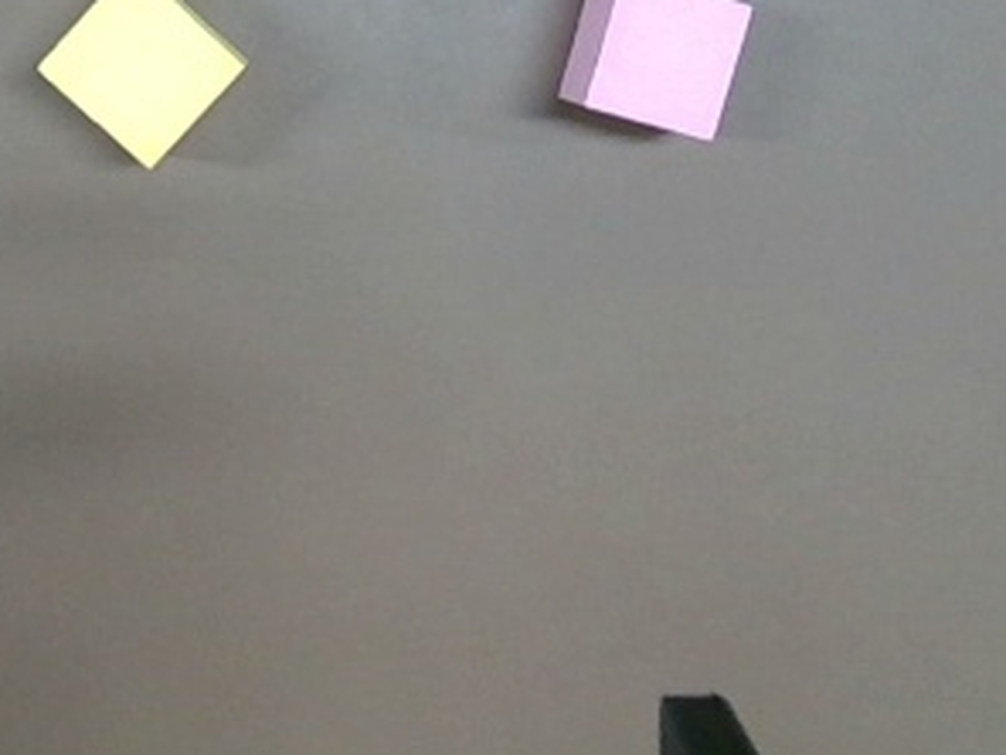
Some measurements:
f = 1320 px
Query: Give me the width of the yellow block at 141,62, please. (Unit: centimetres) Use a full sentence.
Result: In reality, the yellow block at 141,62 is 6.2 centimeters wide.
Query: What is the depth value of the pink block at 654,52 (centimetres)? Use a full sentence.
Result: In camera coordinates, the pink block at 654,52 has a depth of 55.8 centimeters.
